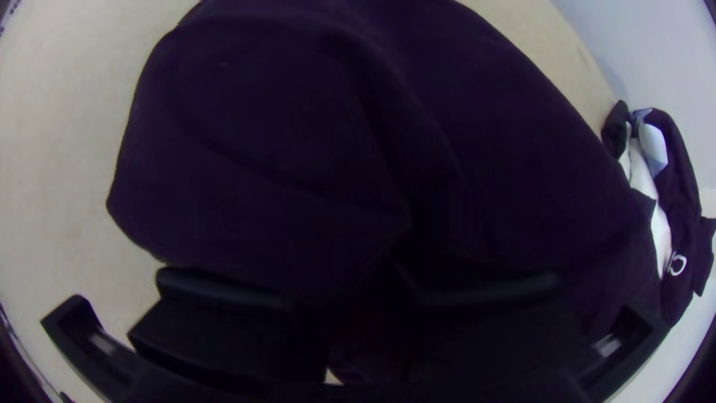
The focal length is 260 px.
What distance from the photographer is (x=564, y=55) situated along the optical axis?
18.7cm

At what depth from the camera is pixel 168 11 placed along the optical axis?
0.092 metres

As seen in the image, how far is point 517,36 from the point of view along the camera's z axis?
0.530 feet

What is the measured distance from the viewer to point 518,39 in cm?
16.1

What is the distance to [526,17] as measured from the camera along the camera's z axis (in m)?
0.172
